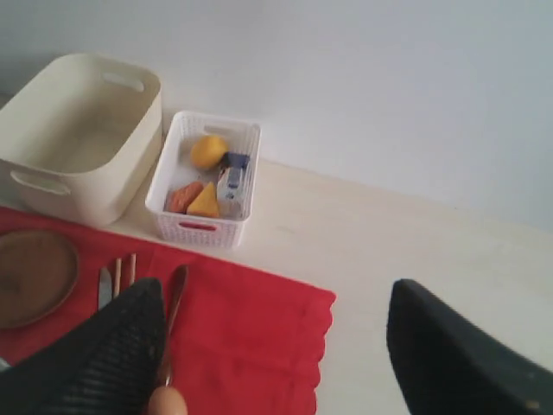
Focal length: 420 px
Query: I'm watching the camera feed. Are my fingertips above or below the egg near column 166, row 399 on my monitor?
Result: above
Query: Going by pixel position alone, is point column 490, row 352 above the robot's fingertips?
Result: no
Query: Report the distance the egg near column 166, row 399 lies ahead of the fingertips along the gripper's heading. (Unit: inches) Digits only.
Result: 10.7
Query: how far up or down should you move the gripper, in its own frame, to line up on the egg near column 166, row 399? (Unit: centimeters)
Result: down by 31.6
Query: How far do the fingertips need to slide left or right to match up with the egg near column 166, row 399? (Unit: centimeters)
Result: left by 12.0
